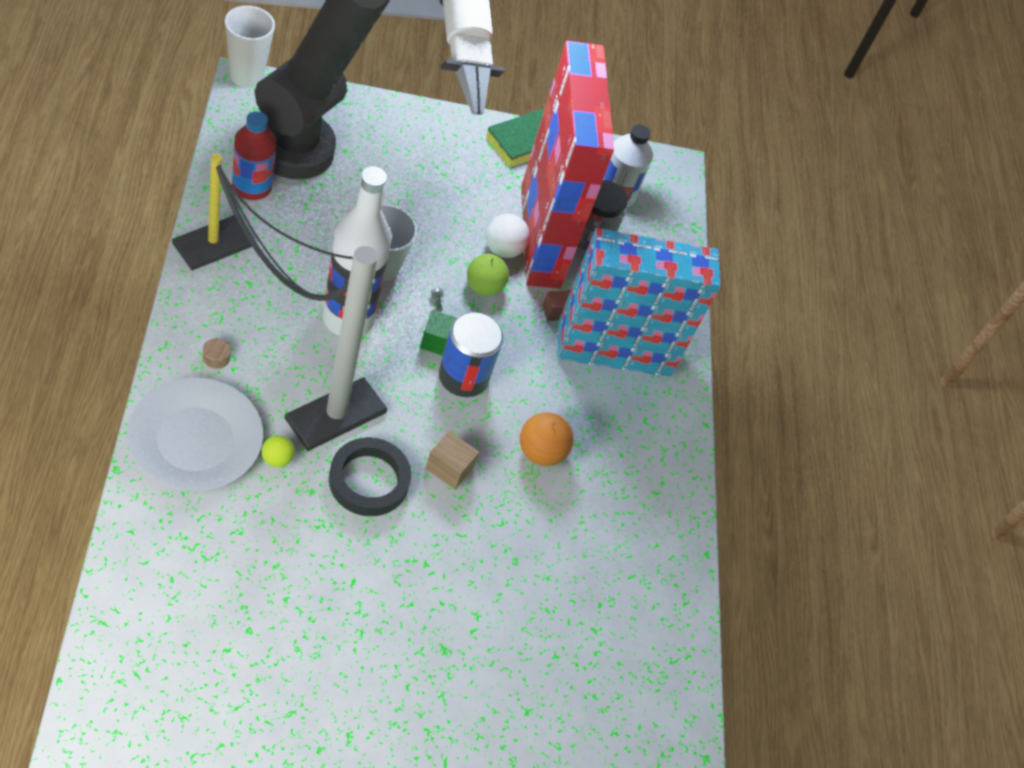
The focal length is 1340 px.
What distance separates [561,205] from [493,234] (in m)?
0.164

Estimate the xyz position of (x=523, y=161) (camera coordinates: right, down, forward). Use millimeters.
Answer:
(19, -362, 2177)

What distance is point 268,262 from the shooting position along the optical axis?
180.8 cm

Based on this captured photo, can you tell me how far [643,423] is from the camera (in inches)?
76.47

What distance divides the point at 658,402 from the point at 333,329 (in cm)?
48.5

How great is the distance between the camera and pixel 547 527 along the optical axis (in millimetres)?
1813

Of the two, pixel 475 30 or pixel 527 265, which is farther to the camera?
pixel 527 265

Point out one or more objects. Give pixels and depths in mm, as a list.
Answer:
- cylinder [216,353]: 1830 mm
- ball [507,235]: 2010 mm

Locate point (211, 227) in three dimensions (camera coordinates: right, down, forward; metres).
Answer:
(-0.430, -0.224, 1.915)

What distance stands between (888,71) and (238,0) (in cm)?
170.0

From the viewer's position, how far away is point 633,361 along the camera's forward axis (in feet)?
6.465

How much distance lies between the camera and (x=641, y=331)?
1.910 metres

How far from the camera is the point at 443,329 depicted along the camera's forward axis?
190.9cm

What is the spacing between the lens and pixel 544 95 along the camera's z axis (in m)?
3.243

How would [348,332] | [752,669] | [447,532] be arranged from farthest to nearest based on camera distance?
[752,669], [447,532], [348,332]

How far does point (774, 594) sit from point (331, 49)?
1381 millimetres

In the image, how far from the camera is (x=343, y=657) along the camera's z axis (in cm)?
165.1

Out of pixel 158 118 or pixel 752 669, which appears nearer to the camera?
pixel 752 669
